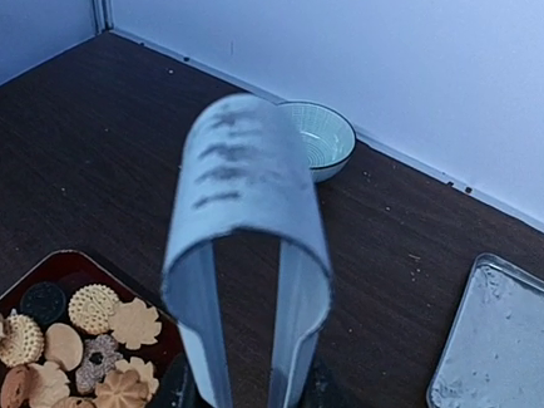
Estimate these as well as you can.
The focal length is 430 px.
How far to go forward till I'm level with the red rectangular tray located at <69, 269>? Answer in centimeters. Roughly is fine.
22 cm
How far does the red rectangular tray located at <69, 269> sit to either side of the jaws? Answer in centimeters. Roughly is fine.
Left: 17 cm
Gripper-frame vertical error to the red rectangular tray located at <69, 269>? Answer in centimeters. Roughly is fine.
Down: 16 cm
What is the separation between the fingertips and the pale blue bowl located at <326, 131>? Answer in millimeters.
405 mm
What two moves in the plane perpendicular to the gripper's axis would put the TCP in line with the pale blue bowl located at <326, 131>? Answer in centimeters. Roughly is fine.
Right: 9 cm, down: 9 cm
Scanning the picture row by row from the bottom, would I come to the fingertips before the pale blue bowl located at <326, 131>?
Yes
